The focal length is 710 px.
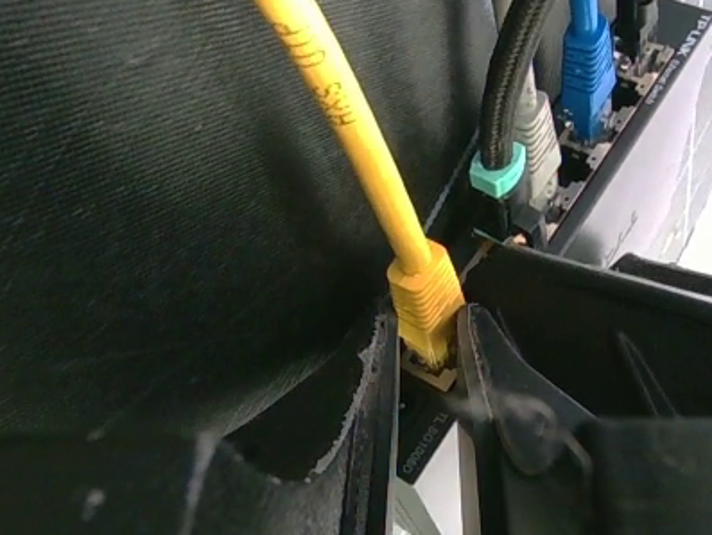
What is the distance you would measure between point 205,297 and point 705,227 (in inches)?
27.34

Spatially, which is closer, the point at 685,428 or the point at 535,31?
the point at 685,428

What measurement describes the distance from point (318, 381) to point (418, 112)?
5.5cm

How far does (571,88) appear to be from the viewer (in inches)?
6.32

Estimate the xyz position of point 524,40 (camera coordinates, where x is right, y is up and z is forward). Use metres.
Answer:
(0.027, 0.037, 0.111)

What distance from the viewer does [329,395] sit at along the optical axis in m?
0.098

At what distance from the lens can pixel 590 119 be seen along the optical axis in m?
0.164

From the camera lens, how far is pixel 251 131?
0.318 feet

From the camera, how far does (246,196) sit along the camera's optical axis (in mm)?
102

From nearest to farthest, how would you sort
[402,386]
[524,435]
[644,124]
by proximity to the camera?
[524,435]
[402,386]
[644,124]

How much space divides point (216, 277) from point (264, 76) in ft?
0.098

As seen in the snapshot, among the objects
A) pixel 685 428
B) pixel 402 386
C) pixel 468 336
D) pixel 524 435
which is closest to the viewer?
pixel 685 428

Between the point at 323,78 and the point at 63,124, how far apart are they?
0.101ft

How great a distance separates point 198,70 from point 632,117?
5.10 inches

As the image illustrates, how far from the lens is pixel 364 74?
11.1 centimetres

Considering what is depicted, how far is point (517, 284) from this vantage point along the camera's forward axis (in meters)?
0.145

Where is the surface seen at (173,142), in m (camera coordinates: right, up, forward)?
(-0.022, 0.015, 0.087)

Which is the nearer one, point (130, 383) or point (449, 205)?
point (130, 383)

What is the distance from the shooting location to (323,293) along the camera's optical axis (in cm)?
13.2

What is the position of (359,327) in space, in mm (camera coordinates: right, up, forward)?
(1, -11, 134)

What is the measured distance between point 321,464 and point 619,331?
3.07 inches

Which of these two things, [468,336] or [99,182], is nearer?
[99,182]

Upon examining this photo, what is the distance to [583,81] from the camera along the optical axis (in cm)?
15.7
